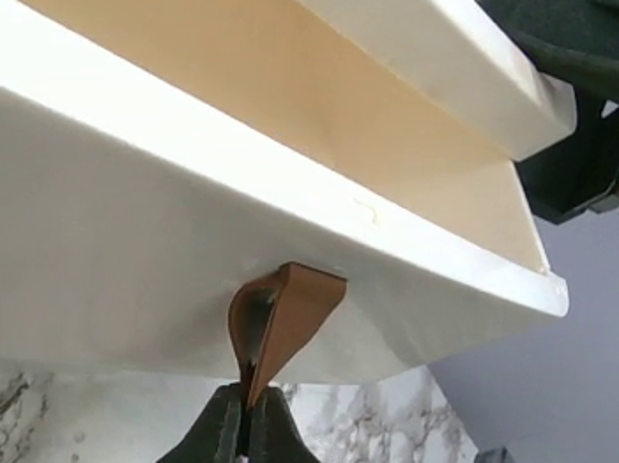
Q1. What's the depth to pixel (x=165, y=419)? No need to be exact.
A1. 37 centimetres.

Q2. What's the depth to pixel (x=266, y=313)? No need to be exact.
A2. 13 centimetres.

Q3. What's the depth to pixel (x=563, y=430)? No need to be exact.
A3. 68 centimetres.

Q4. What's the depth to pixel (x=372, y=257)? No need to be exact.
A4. 13 centimetres.

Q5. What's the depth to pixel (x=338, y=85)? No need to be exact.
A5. 26 centimetres.

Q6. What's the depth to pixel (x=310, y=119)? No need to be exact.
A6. 25 centimetres.

